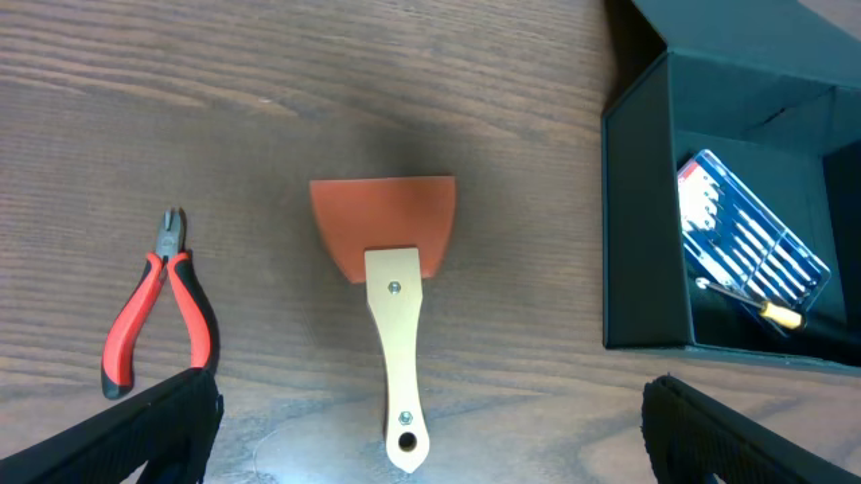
Prompt: Are you pointing at the orange-bladed scraper at column 384, row 215 closely enough that the miss is under 30 mm? Reply YES or NO.
Response: NO

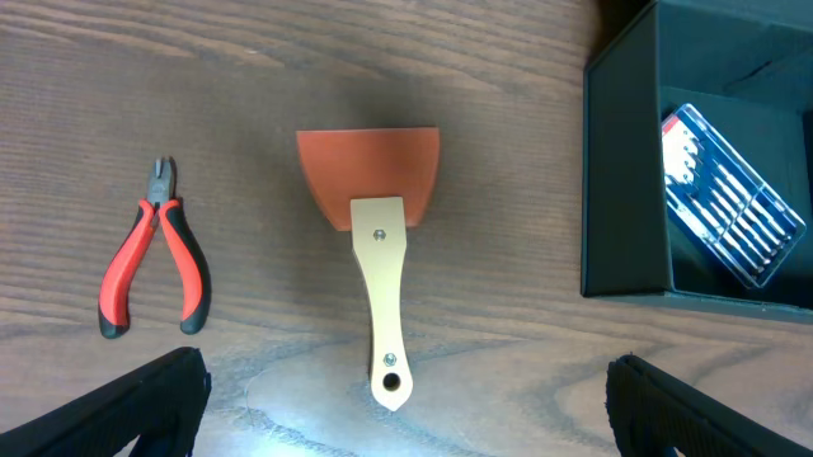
Prompt: Are you pointing at the orange-bladed scraper at column 371, row 166 closely enough that the miss is under 50 mm? Reply YES or NO.
Response: YES

